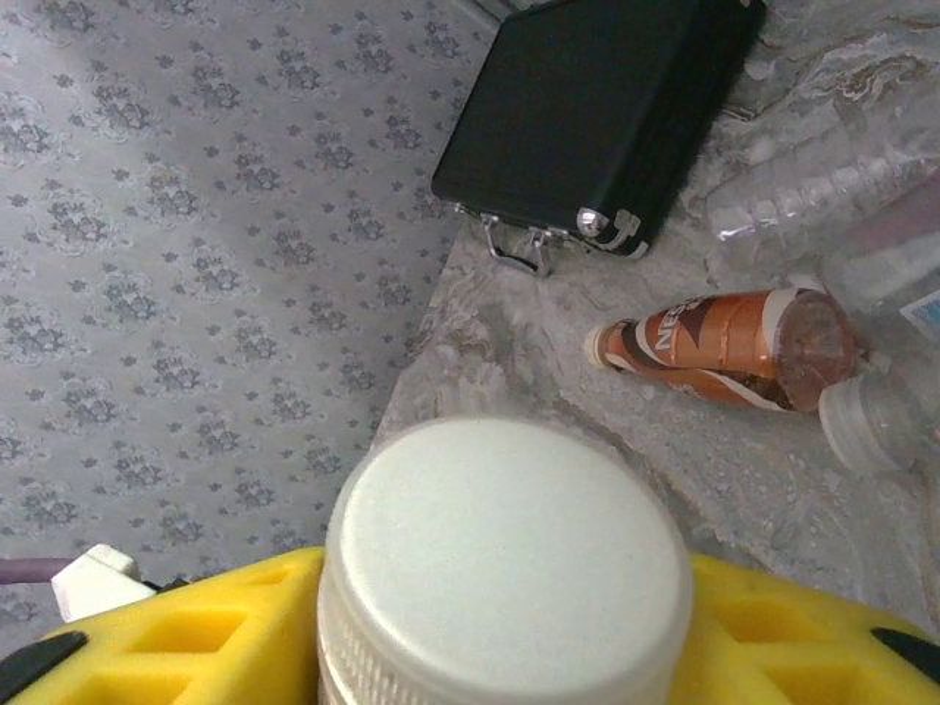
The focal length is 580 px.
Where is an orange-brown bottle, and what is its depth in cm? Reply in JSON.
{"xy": [758, 348], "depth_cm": 25.9}
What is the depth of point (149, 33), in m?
0.533
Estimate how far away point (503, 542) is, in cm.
6.2
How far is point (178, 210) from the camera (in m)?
0.580
